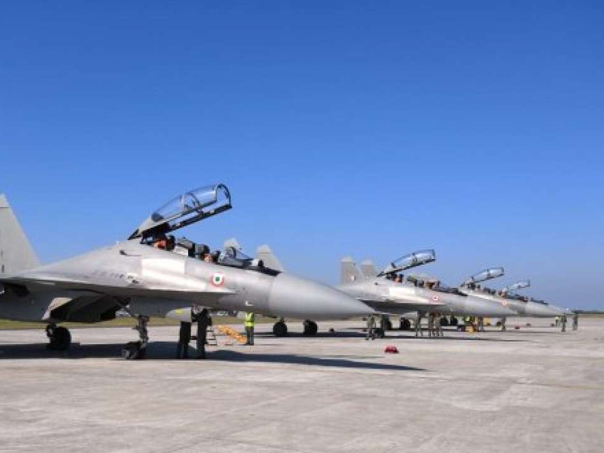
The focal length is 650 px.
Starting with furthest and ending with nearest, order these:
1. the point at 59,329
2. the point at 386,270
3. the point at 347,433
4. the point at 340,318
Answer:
the point at 386,270 > the point at 59,329 > the point at 340,318 > the point at 347,433

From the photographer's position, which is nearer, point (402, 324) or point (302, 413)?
point (302, 413)

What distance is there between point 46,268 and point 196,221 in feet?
12.0

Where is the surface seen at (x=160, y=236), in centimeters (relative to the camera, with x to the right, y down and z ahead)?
(-323, 24, 1474)

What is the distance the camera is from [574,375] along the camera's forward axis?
12961 millimetres

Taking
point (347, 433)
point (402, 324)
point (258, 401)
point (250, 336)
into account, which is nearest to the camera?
point (347, 433)

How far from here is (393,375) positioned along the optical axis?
11.6 metres

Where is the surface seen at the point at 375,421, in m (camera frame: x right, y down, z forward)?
(0.78, 2.07, 6.97)

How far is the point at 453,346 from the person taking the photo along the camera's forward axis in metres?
22.3

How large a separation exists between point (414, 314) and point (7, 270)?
19470 mm

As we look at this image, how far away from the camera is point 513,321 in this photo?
225 ft

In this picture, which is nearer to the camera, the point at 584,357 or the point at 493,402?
the point at 493,402

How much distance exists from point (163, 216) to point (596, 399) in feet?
31.1

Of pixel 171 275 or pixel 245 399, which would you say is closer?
pixel 245 399

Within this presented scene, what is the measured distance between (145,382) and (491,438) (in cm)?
560

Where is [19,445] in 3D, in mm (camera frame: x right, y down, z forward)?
(-2415, 1874, 5450)

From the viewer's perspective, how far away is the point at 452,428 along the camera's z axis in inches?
267

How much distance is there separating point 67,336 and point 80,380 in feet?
23.5

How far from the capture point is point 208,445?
5.60 metres

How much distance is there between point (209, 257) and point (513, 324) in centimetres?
5000

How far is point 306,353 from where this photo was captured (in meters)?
17.4

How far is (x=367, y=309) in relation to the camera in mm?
11759

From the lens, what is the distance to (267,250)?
110 ft
